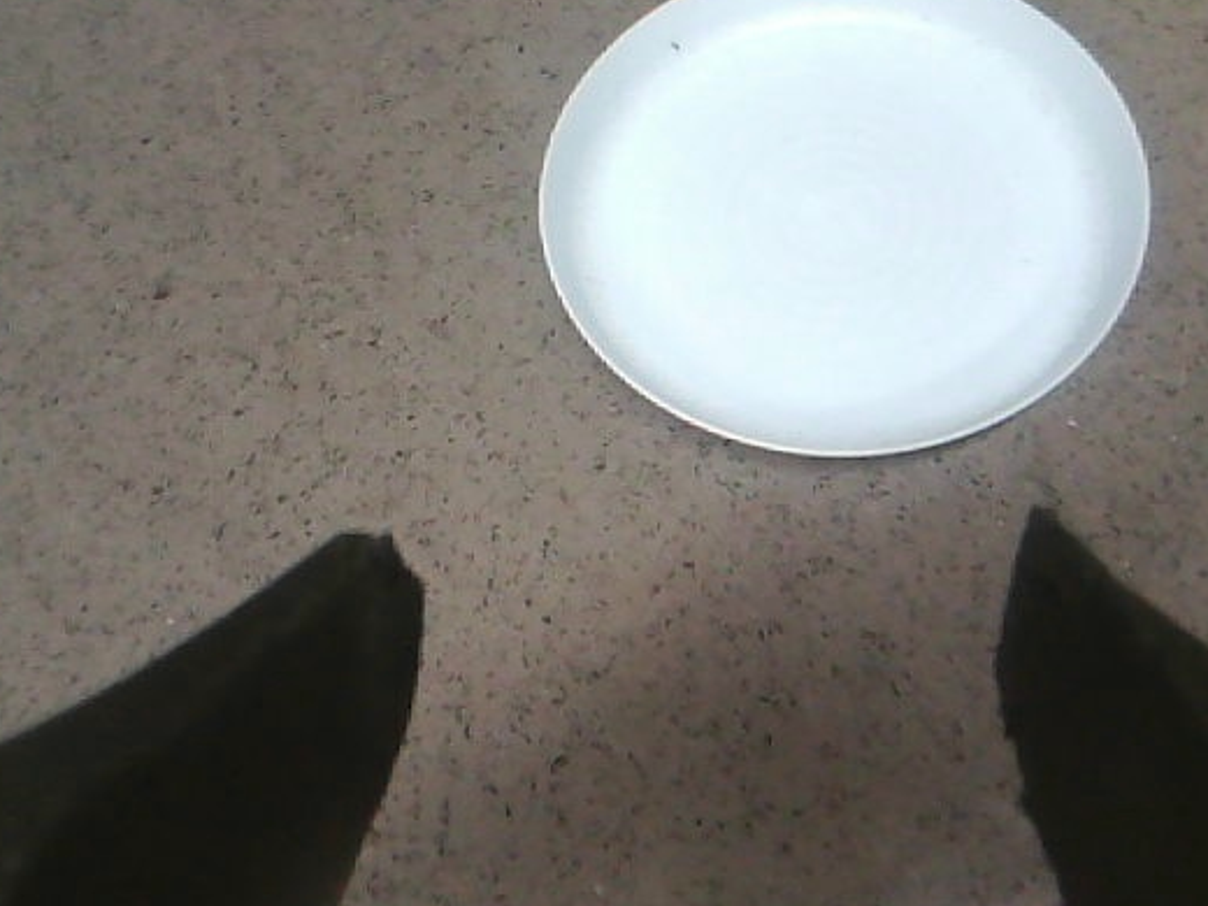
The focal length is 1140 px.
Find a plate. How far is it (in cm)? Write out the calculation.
Position in the image: (844, 184)
Endpoints: (540, 206), (1148, 206)
Span in the image = 1148 - 540 = 608 px
True span ≈ 18.2 cm
Distance from the camera = focal length · true span / span in the image = 1140 · 18.2 / 608 = 34.1 cm
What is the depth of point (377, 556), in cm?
10.6
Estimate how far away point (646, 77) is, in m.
0.38
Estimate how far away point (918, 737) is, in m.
0.29
